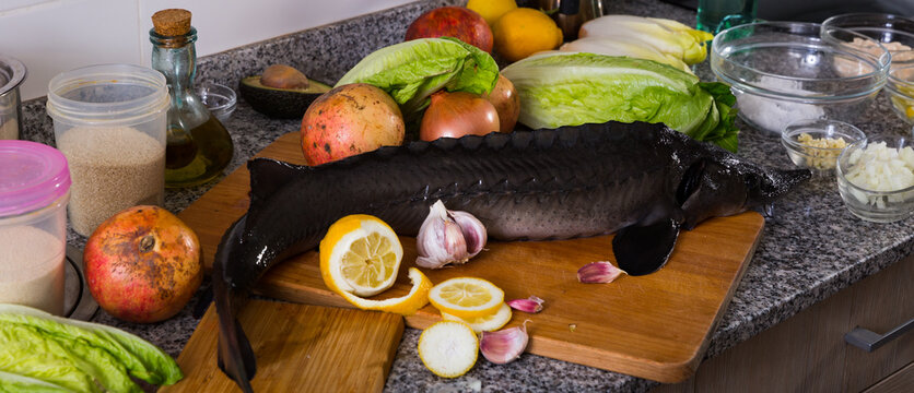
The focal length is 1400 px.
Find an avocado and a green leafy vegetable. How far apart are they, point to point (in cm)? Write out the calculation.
Avocado: pixel (280, 97), depth ≈ 152.0 cm
Green leafy vegetable: pixel (620, 96), depth ≈ 150.1 cm
Difference in the image plane ≈ 36.7 cm
Depth difference = 152.0 − 150.1 = 1.9 cm
Straight-line distance = √(difference in the image plane² + depth difference²) = √(36.7² + 1.9²) = 36.7 cm
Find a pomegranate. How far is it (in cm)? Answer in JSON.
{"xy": [143, 264], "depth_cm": 114.7}
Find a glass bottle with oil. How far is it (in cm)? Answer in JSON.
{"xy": [186, 109], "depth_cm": 135.2}
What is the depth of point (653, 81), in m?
1.490
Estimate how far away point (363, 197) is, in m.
1.269
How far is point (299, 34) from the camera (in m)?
1.619
